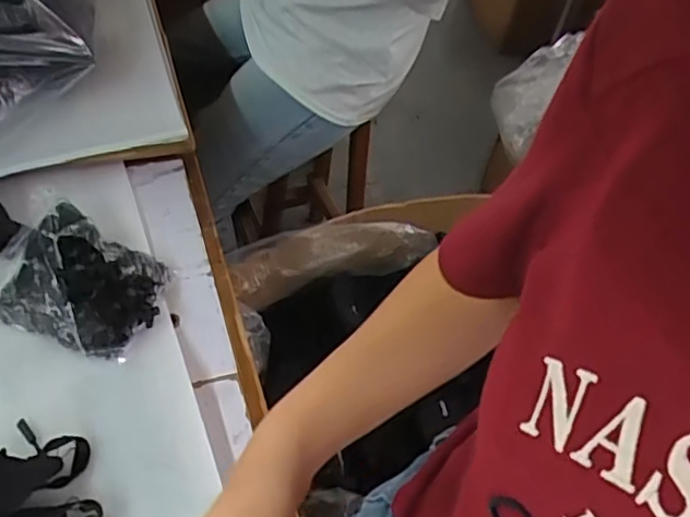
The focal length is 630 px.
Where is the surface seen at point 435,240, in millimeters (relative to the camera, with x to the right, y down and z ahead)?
(156, -31, 1114)

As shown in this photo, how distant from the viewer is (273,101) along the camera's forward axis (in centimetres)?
103.7

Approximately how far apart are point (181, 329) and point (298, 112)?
0.506m

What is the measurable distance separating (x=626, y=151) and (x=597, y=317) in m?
0.061

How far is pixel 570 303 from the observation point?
23.6cm

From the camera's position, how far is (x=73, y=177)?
676mm

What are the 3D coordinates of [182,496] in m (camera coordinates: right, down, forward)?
(-0.139, 0.204, 0.536)

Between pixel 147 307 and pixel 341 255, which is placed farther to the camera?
pixel 341 255

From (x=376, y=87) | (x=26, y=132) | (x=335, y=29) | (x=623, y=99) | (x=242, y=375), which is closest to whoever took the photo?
(x=623, y=99)

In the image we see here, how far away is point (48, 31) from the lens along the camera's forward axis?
26.36 inches

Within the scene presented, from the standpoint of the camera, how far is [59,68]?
0.695 metres

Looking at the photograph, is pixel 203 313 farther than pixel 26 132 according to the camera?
No

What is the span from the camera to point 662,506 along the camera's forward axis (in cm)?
19.7

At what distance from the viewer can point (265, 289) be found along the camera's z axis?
3.009ft

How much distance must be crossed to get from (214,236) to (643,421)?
58.1cm

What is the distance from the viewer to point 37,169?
653 millimetres

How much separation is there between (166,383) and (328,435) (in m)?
0.290

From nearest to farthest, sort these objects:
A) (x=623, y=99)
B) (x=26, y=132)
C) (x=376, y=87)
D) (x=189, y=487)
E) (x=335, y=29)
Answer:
(x=623, y=99) → (x=189, y=487) → (x=26, y=132) → (x=335, y=29) → (x=376, y=87)

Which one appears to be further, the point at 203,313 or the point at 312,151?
the point at 312,151

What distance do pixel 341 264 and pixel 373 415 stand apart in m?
0.616

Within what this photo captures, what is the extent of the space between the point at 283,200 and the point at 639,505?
1394mm

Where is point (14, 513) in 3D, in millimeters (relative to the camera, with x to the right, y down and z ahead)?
(-254, 196, 474)

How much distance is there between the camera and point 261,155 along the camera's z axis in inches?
40.70
